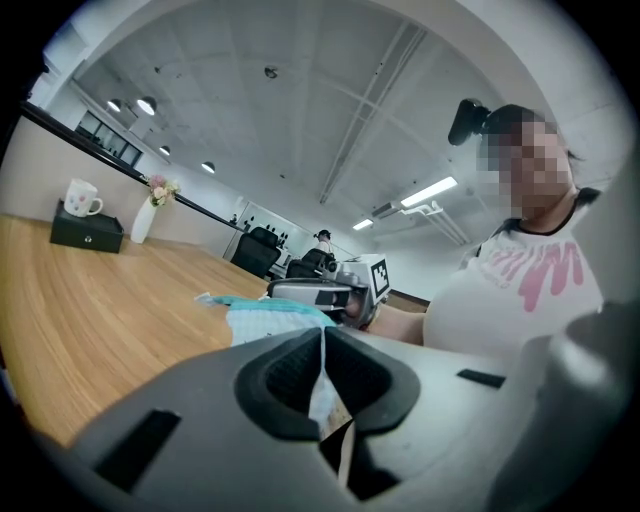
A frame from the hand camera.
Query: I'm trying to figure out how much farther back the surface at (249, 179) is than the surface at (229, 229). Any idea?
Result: 328 centimetres.
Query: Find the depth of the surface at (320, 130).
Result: 262 centimetres.
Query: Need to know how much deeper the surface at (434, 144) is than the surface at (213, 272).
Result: 95 centimetres.
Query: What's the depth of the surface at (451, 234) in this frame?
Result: 242 centimetres.
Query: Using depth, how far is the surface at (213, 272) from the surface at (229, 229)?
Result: 86 centimetres.
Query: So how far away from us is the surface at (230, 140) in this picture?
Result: 369 centimetres.
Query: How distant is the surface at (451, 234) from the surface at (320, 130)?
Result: 341 centimetres.
